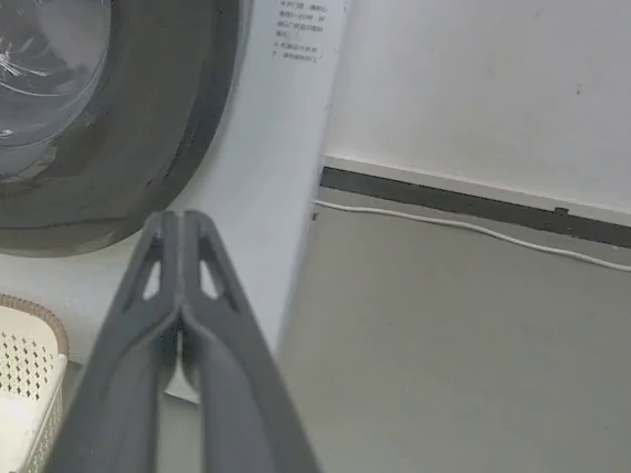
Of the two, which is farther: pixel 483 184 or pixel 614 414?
pixel 483 184

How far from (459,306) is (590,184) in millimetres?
312

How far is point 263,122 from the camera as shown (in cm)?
39.3

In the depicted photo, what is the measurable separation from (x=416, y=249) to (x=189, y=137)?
674 millimetres

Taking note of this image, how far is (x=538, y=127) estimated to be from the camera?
3.107ft

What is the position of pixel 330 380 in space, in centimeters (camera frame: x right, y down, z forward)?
(1.6, 18.5, 73.9)

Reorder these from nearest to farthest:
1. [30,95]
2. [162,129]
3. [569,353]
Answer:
[162,129] < [30,95] < [569,353]

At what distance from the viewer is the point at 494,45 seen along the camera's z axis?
87.6 centimetres

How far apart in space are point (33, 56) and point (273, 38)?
23.4 centimetres

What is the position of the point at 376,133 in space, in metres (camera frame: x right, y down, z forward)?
(0.100, -0.180, 0.987)

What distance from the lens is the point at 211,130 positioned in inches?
13.73

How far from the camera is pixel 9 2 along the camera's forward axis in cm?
40.4

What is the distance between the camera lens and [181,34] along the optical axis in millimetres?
320

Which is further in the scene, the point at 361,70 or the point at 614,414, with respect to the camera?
the point at 361,70

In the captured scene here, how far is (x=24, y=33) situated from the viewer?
419 millimetres

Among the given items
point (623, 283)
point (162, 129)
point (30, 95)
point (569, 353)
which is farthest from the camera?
point (623, 283)

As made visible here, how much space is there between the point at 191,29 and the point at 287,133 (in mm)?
110

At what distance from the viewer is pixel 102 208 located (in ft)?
1.359

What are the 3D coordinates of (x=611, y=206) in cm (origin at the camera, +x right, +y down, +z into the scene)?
(46.7, -5.3, 101.6)

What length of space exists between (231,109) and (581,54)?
673 millimetres

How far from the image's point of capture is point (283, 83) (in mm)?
374

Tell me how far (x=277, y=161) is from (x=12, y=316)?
0.348 metres
